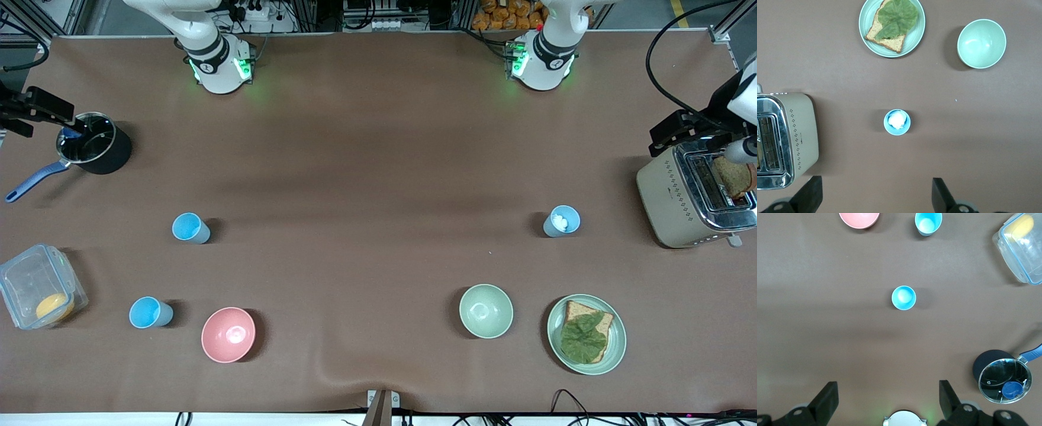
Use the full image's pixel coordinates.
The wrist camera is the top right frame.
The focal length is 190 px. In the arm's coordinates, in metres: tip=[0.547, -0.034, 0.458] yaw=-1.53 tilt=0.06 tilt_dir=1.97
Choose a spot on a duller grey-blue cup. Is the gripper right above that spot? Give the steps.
Duller grey-blue cup: pixel (897, 121)
Where the gripper would land: (893, 122)
Error right in the picture ≈ 0.013 m
Error up in the picture ≈ 0.003 m
Picture right, in the arm's axes = (cos(yaw), sin(yaw)) = (cos(-1.53), sin(-1.53)) = (0.041, -0.999)
Picture up, in the arm's axes = (-sin(yaw), cos(yaw)) = (0.999, 0.041)
Move = error right × picture right + error up × picture up = 0.013 × (0.041, -0.999) + 0.003 × (0.999, 0.041) = (0.004, -0.013) m
Target = tip + move = (0.547, -0.034) + (0.004, -0.013) = (0.551, -0.047) m
Distance to move = √(0.004² + (-0.013)²) = 0.014 m
Lined up (within 0.02 m)? 0.014 < 0.02, so yes
